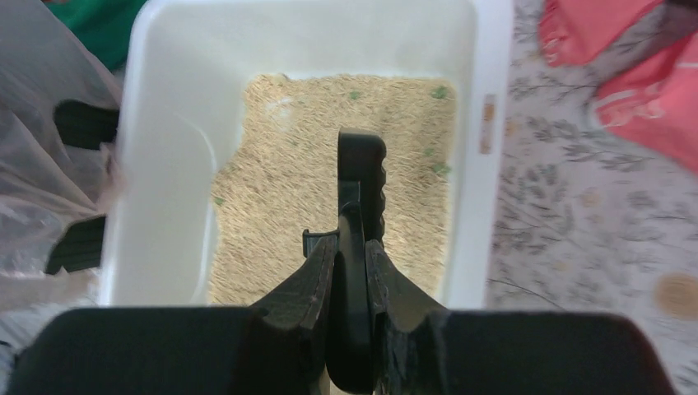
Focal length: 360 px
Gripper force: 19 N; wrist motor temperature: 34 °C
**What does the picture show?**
A black gripper holds a black object over a white bin containing tan, grainy material, with pink packages on a speckled surface to the right.

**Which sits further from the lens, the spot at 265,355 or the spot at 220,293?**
spot at 220,293

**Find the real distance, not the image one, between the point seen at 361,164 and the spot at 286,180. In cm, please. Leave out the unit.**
23.3

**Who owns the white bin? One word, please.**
Unknown

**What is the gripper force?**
It's 19 N.

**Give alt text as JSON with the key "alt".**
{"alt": "Black gripper holding a black object above a white bin of tan grainy material"}

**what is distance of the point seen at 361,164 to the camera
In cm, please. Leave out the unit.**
19.2

